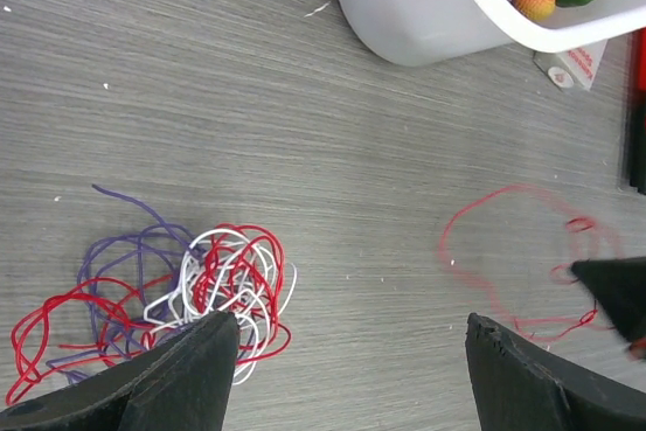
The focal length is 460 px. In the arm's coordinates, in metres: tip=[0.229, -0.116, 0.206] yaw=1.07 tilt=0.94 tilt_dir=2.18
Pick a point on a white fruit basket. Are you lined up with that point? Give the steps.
White fruit basket: at (415, 23)
Going straight down, the gripper lands at: (231, 283)
Gap right in the image ≈ 0.114 m
Gap up in the image ≈ 0.163 m
Image right, in the arm's axes = (cos(yaw), sin(yaw)) = (cos(1.07), sin(1.07)) = (0.480, 0.877)
Image up, in the arm's axes = (-sin(yaw), cos(yaw)) = (-0.877, 0.480)
Move = gap right · image right + gap up · image up = 0.114 · (0.480, 0.877) + 0.163 · (-0.877, 0.480) = (-0.088, 0.178) m
Target = tip + move = (0.229, -0.116) + (-0.088, 0.178) = (0.141, 0.062) m
Length of the move = √((-0.088)² + 0.178²) = 0.199 m
Lined up (within 0.02 m)? 0.199 ≥ 0.02, so no
